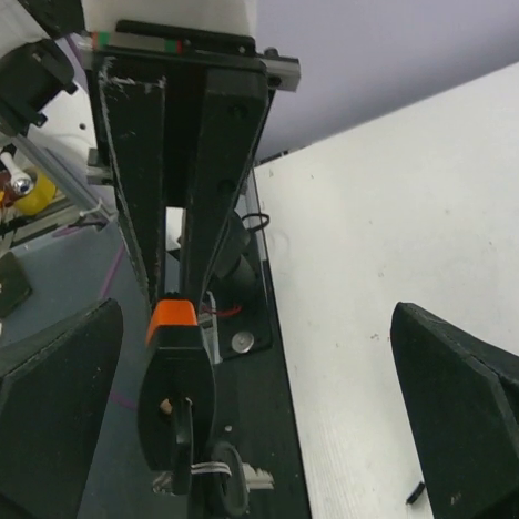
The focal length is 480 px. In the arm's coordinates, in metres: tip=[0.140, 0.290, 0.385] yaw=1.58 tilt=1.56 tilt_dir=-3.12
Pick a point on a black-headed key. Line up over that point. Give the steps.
Black-headed key: pixel (182, 446)
Going straight down, the gripper lands: below the image
Error right in the image ≈ -0.026 m
Error up in the image ≈ -0.036 m (measured parallel to the ground, though from here the point appears above the landing spot)
Image right, in the arm's axes = (cos(yaw), sin(yaw)) = (cos(1.58), sin(1.58)) = (-0.009, 1.000)
Image up, in the arm's axes = (-sin(yaw), cos(yaw)) = (-1.000, -0.009)
Move = error right * image right + error up * image up = -0.026 * (-0.009, 1.000) + (-0.036) * (-1.000, -0.009) = (0.036, -0.026) m
New position = tip + move = (0.140, 0.290) + (0.036, -0.026) = (0.176, 0.264) m
Length of the move = sqrt(0.036^2 + (-0.026)^2) = 0.044 m
Already lined up (within 0.02 m)? 0.044 >= 0.02, so no
